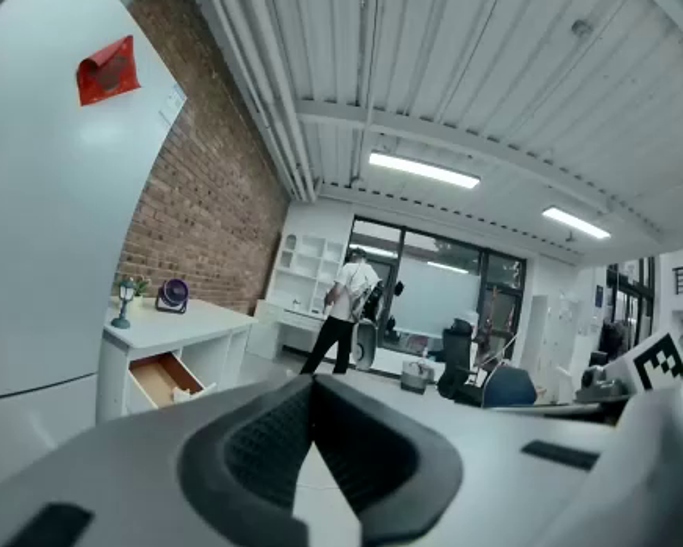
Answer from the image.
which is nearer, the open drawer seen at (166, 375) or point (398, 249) open drawer seen at (166, 375)
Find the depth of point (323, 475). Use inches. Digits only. 47
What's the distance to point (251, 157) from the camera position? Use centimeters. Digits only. 210
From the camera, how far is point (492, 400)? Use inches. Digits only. 64
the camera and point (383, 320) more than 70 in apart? Yes.
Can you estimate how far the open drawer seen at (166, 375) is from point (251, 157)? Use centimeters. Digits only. 207
